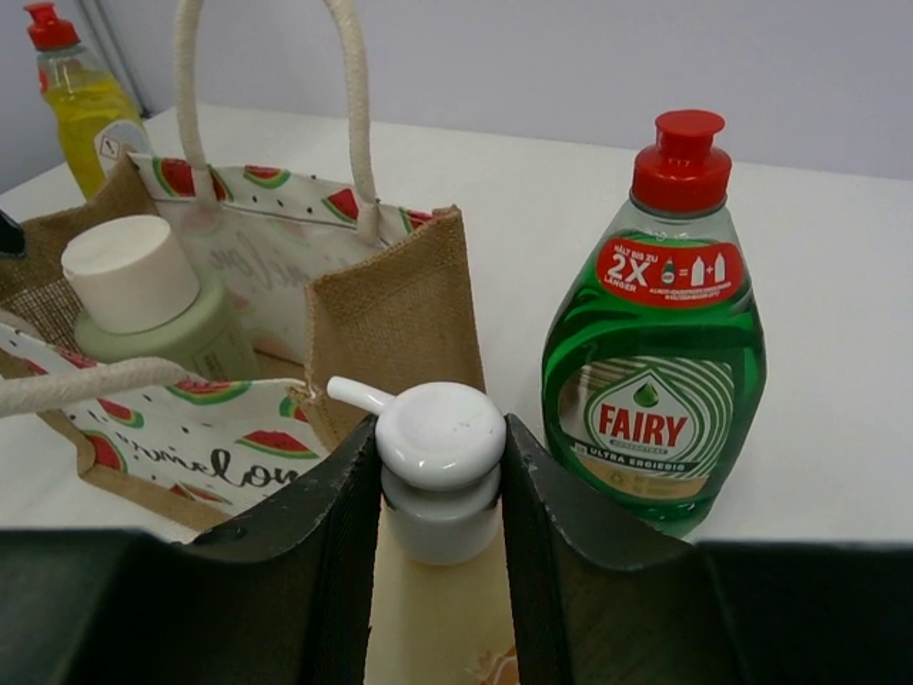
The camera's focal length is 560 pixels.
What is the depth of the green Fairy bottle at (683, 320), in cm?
21.5
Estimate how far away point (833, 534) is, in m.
0.281
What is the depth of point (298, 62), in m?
0.723
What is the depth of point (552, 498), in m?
0.089
